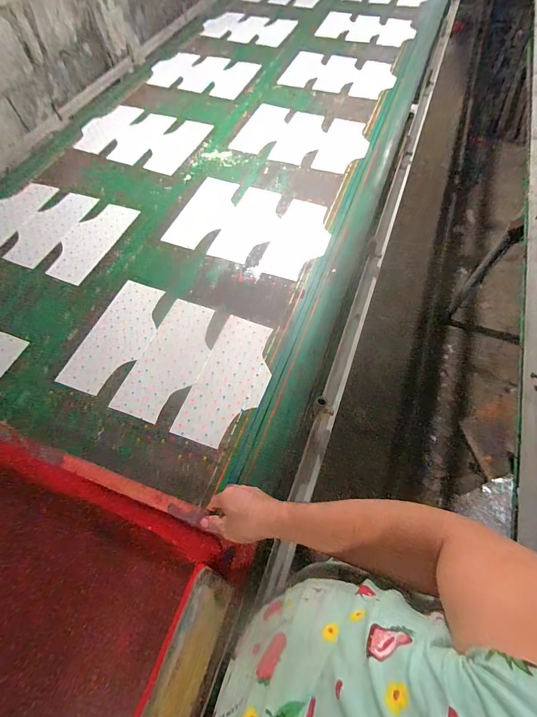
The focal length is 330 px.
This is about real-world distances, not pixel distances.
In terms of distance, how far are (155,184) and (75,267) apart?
407mm

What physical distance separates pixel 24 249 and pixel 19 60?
4.796 feet

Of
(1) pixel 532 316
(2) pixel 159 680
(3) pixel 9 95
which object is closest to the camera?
(2) pixel 159 680

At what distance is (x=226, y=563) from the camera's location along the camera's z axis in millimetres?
525

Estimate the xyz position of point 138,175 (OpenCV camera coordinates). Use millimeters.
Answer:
(-447, -627, 1116)

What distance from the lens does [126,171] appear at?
112.7 cm

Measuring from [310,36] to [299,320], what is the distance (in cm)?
180.8

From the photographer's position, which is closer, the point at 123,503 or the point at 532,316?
the point at 123,503

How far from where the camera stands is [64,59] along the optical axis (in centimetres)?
184.3

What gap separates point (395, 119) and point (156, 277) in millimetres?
1121

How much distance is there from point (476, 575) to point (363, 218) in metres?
0.937

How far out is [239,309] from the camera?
0.822 m

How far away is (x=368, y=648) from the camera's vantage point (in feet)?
0.818

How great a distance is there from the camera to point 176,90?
1.430 m

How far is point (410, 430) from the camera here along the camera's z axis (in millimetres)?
1622

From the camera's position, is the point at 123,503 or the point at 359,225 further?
the point at 359,225

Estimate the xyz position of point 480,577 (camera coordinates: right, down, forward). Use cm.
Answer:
(17.4, 18.0, 26.7)

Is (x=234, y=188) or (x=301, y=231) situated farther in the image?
(x=234, y=188)

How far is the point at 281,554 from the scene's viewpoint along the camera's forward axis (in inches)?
22.93

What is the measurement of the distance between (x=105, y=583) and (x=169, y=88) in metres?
1.804

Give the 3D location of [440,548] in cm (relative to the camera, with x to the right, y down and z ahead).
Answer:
(18.1, 20.0, 34.3)

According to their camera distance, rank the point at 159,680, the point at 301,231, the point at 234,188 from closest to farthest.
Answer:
the point at 159,680 < the point at 301,231 < the point at 234,188

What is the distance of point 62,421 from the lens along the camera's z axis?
0.691 metres
